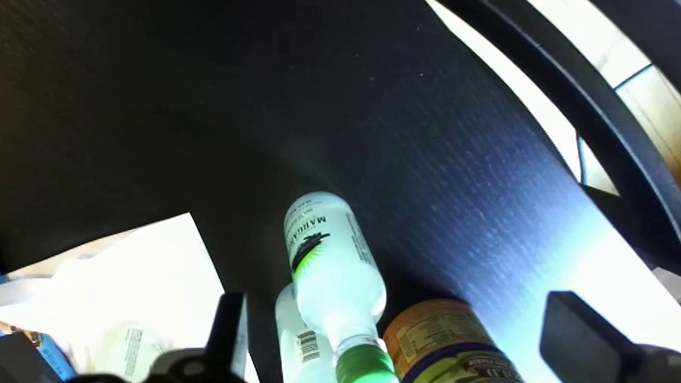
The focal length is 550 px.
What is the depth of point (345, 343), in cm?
24.8
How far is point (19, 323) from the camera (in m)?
0.352
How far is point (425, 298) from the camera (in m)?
0.427
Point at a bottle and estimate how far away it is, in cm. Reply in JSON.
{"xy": [338, 283], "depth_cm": 27.5}
